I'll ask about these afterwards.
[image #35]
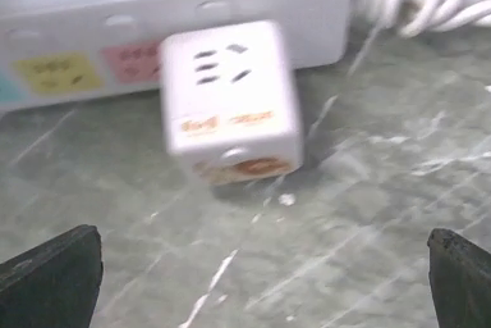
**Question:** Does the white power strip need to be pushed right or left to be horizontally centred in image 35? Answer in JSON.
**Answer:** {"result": "right"}

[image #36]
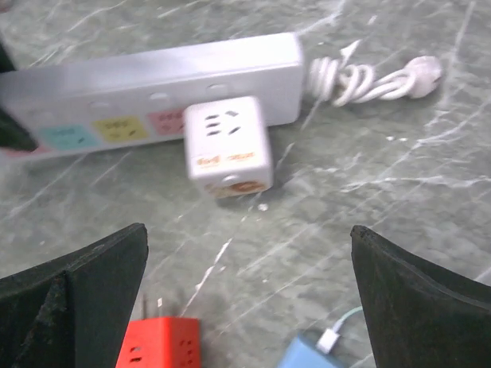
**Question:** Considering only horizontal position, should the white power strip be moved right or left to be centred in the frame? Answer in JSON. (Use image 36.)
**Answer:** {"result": "right"}

